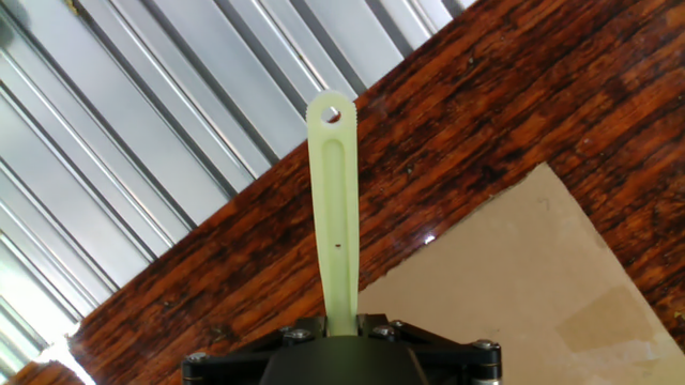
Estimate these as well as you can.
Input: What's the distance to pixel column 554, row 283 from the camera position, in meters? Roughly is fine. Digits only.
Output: 0.36
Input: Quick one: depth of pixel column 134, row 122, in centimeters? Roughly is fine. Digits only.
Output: 34
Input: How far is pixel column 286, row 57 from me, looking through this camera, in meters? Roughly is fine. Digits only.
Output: 0.33
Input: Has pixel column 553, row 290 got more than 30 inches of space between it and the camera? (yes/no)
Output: no
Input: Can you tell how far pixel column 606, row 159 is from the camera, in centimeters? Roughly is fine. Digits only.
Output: 34
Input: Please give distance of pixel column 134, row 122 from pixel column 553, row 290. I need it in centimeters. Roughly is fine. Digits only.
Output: 33
